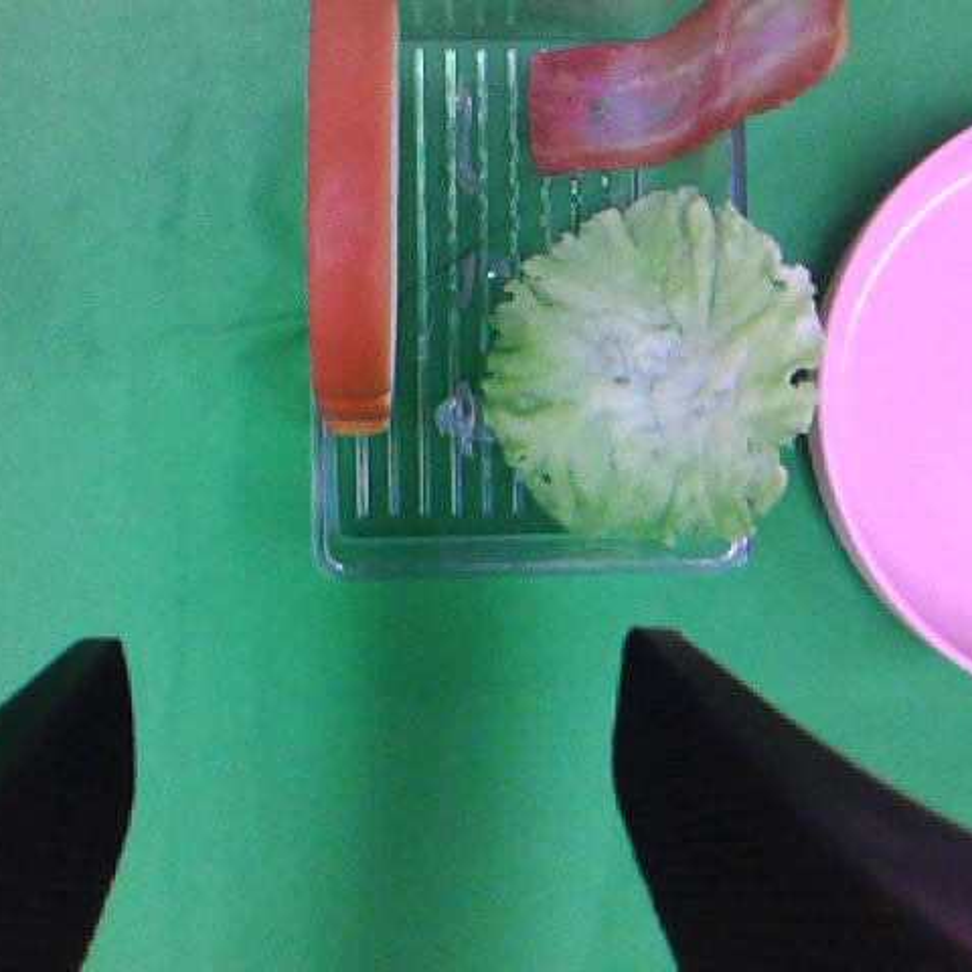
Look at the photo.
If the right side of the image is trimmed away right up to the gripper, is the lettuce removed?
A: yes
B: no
A: yes
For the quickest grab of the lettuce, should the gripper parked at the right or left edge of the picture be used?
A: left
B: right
B: right
